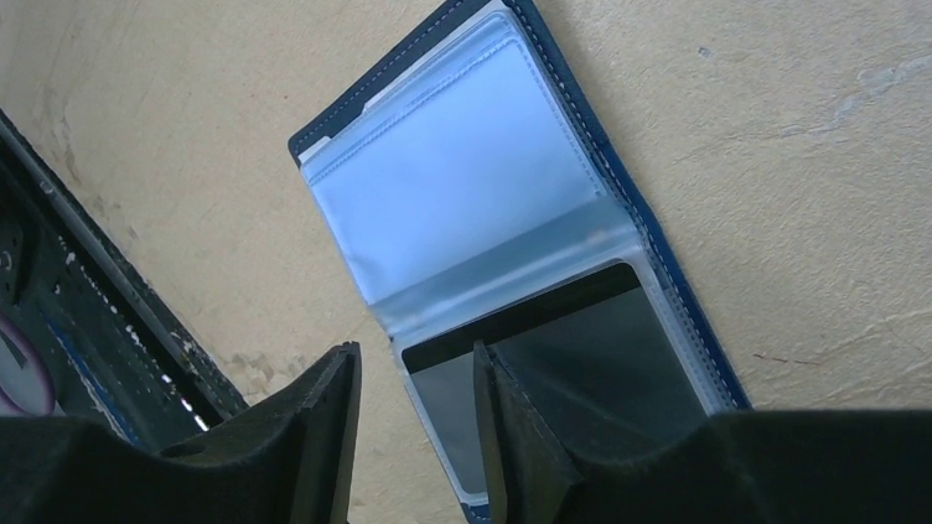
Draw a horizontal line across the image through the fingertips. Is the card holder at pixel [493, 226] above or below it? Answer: Above
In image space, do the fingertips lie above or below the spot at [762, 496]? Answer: Above
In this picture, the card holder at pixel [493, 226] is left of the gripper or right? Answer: Right
